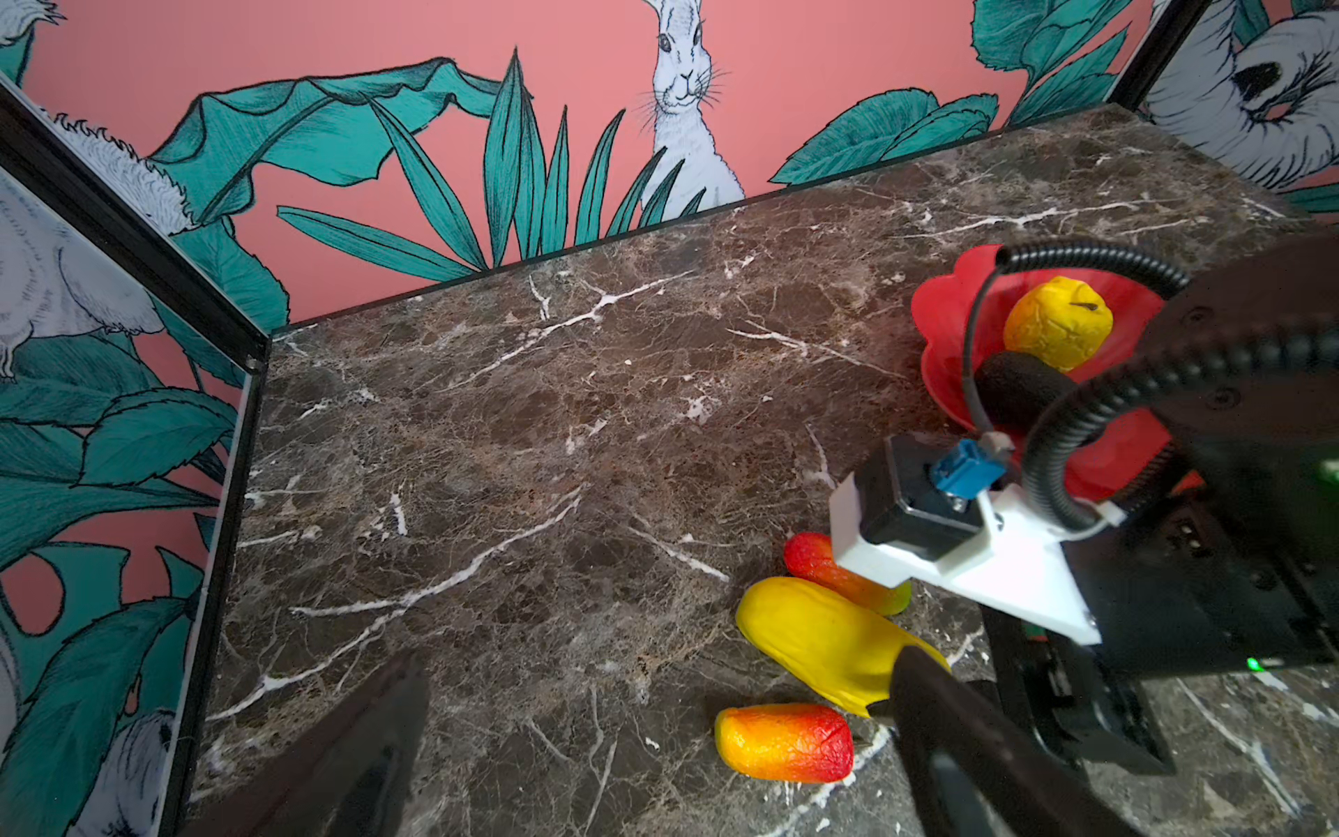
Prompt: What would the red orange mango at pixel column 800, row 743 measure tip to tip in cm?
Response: around 7.8 centimetres

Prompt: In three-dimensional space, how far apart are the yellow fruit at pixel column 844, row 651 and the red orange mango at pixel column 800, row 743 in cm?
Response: around 5.4 centimetres

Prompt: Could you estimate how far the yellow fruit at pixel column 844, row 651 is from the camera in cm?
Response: around 27.3 centimetres

